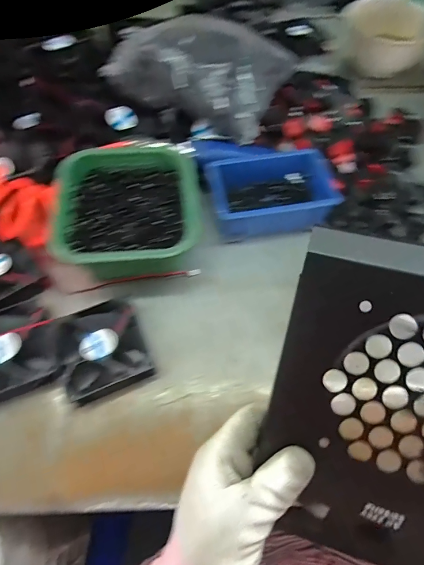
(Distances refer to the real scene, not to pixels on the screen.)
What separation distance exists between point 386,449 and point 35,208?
396 mm

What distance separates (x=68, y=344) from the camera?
1.267 ft

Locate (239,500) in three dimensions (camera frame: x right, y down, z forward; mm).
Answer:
(15, 120, 191)

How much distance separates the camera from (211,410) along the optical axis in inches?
13.80

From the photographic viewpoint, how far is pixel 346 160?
0.484 m

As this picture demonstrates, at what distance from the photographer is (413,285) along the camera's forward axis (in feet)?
0.544

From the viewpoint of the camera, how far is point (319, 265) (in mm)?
175

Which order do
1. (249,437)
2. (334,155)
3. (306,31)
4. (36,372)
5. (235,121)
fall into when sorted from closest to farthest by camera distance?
(249,437) → (36,372) → (235,121) → (334,155) → (306,31)

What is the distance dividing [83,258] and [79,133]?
21.0cm

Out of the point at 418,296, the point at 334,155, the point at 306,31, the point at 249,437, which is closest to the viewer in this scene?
the point at 418,296

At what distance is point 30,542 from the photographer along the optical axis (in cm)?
43.0

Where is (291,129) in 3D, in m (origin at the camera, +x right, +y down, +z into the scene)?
(0.116, -0.225, 0.510)

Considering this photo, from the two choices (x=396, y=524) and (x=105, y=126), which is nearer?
(x=396, y=524)

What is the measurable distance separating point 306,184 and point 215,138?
0.474 feet

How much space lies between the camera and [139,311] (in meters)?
0.400

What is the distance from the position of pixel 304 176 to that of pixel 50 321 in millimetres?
370

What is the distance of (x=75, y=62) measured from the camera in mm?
510

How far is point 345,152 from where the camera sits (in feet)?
1.572

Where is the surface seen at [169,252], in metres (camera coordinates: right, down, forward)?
(-0.045, -0.031, 0.362)

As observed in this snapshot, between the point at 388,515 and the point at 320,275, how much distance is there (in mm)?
145

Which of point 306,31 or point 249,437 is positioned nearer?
point 249,437

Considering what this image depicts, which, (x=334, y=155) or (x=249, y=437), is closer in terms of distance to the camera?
(x=249, y=437)

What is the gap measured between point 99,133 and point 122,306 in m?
0.246
